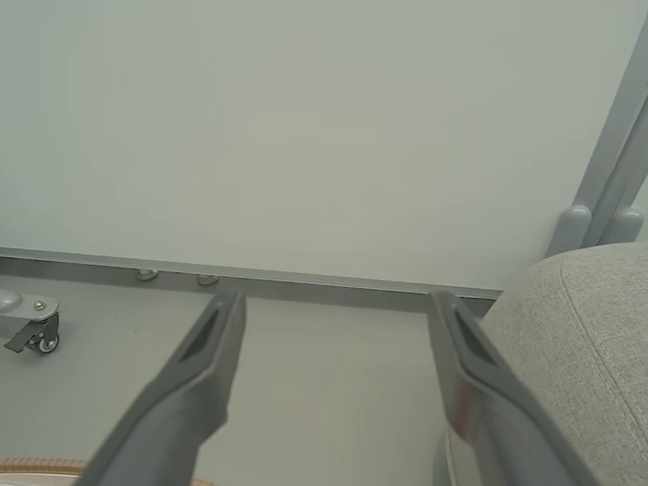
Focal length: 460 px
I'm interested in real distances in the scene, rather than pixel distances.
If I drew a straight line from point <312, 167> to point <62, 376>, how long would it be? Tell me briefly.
The distance is about 467 mm.
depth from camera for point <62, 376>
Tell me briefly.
636 mm or so.
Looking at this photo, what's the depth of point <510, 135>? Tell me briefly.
573 mm.
